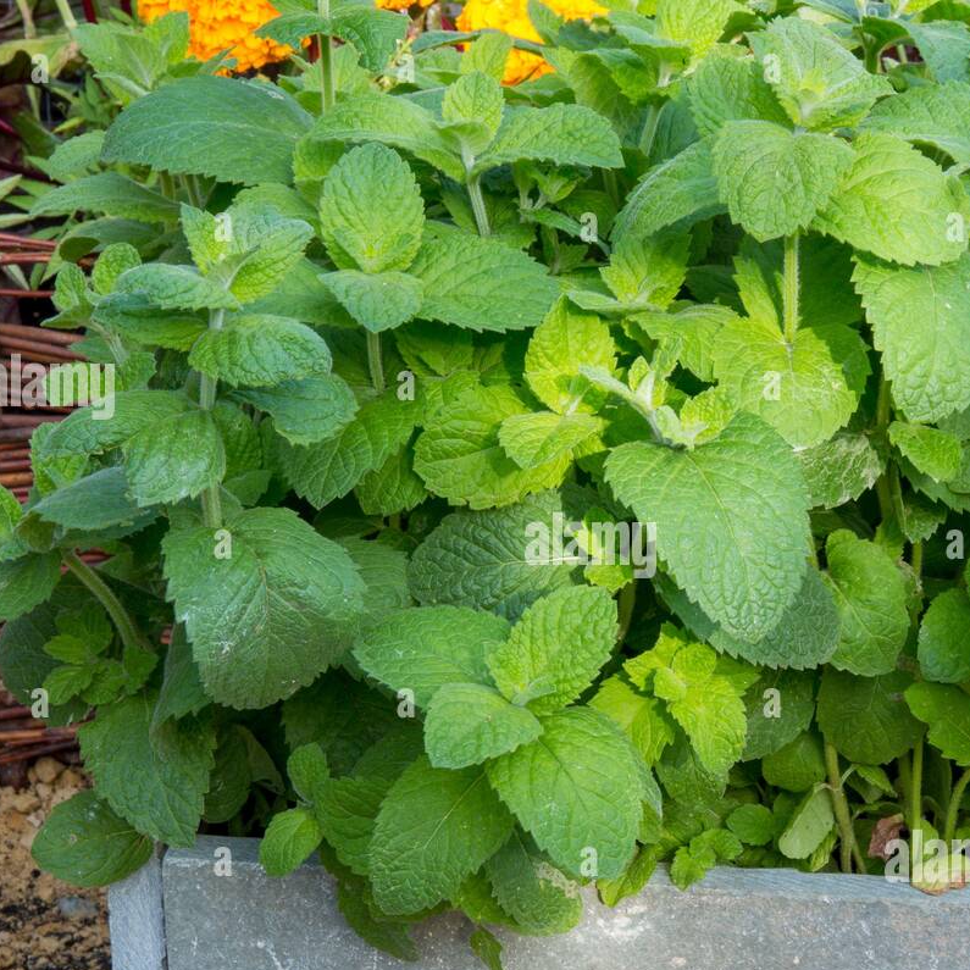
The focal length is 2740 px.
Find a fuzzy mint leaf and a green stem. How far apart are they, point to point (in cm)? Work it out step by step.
Fuzzy mint leaf: at (724, 521), depth ≈ 78.4 cm
Green stem: at (205, 405), depth ≈ 80.1 cm
Difference across the image ≈ 15.5 cm
Depth difference = 80.1 − 78.4 = 1.7 cm
Straight-line distance = √(difference across the image² + depth difference²) = √(15.5² + 1.7²) = 15.6 cm
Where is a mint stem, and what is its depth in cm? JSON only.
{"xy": [842, 810], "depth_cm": 88.9}
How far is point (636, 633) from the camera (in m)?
0.869
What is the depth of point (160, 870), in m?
0.868
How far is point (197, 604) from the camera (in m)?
0.784
